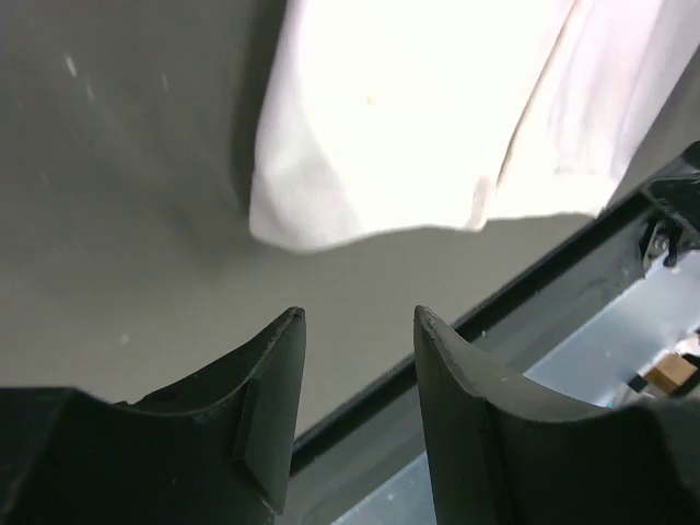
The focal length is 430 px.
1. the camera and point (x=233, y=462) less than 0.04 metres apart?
No
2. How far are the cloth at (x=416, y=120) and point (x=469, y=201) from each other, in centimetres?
6.2 centimetres
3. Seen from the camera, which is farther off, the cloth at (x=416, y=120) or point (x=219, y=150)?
The cloth at (x=416, y=120)
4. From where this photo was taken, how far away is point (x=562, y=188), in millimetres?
249 millimetres
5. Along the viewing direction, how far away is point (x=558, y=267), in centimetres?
32.9 centimetres
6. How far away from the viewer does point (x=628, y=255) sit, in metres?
0.377 metres
